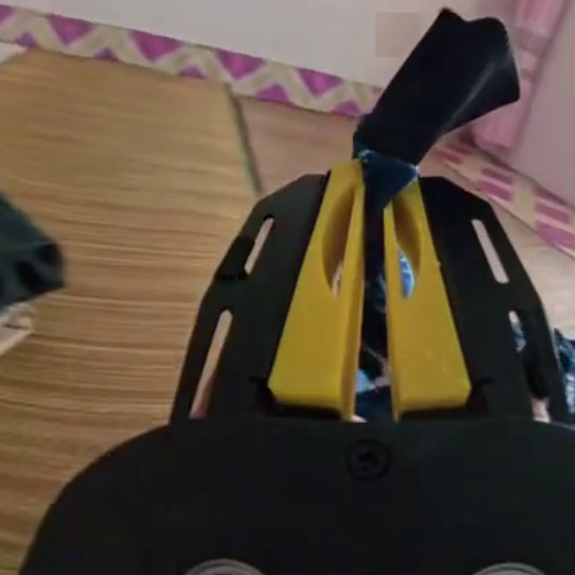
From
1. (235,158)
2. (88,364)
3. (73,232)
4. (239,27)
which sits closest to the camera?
(88,364)

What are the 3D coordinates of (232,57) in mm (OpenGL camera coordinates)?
(-413, 1406, -2217)

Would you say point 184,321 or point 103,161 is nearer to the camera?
point 184,321

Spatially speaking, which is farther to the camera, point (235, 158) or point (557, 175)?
point (557, 175)

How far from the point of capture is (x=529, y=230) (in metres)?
1.548

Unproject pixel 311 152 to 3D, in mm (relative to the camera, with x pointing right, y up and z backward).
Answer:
(100, 611, -1736)

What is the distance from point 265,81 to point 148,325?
2147 mm

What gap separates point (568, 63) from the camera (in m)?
1.924

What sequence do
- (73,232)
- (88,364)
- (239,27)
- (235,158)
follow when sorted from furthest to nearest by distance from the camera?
(239,27) > (235,158) > (73,232) > (88,364)

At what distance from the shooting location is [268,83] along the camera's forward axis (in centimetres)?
236.5

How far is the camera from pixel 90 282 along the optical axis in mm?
767

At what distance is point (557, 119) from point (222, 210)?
8.114 feet

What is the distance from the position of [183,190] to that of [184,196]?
3.7cm

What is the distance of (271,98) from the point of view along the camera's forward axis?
243.3cm

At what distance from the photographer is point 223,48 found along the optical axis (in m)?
2.174

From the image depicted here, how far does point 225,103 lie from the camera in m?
2.009

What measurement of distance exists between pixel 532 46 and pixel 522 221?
1.543m

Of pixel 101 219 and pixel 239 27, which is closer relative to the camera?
pixel 101 219

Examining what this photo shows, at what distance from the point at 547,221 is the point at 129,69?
2.578m

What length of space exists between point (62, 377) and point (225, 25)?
7.462ft

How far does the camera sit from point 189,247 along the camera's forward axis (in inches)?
37.01

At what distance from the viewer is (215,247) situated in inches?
38.08

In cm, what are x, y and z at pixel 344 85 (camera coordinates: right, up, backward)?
(35.5, 138.1, -245.3)
